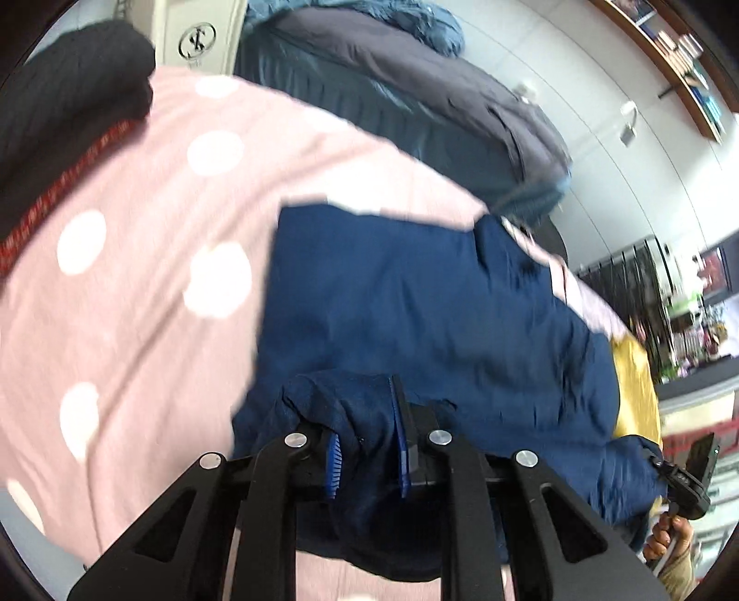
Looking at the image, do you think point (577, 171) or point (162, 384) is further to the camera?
point (577, 171)

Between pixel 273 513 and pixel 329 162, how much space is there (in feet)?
1.210

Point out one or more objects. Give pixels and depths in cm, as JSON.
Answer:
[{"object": "navy jacket", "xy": [414, 314], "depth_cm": 25.6}, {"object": "pink polka-dot bedspread", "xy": [138, 278], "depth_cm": 20.2}]

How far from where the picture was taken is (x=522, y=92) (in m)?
0.865

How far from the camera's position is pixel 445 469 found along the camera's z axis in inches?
2.57

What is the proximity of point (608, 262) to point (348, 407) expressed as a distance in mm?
1515

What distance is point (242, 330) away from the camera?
232 millimetres

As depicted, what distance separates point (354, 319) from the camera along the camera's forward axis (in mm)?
225

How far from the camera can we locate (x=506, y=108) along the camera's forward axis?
60.5cm

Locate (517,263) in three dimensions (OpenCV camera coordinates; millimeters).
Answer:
(199, -62, 337)

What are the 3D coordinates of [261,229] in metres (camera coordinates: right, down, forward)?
(-0.109, -0.082, 0.266)

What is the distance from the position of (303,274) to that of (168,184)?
0.681 ft

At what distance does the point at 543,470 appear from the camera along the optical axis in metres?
0.058

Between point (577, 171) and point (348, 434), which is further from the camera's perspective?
point (577, 171)

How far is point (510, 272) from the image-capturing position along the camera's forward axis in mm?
328

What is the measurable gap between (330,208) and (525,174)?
0.665 meters

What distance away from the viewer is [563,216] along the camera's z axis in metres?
1.149

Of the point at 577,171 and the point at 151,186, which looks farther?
the point at 577,171
